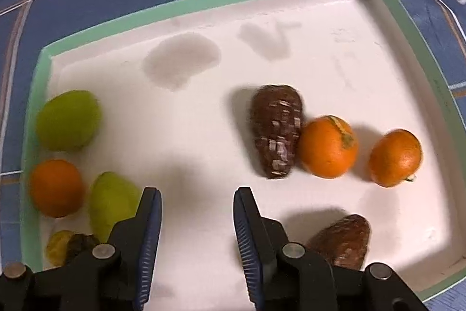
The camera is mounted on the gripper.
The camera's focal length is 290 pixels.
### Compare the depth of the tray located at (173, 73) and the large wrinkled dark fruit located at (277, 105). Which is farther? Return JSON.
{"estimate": "tray"}

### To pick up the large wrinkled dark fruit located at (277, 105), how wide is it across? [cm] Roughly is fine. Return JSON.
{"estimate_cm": 3}

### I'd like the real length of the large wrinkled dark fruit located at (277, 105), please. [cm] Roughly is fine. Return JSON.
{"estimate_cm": 5}

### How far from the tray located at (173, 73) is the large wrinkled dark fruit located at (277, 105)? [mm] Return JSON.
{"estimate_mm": 89}

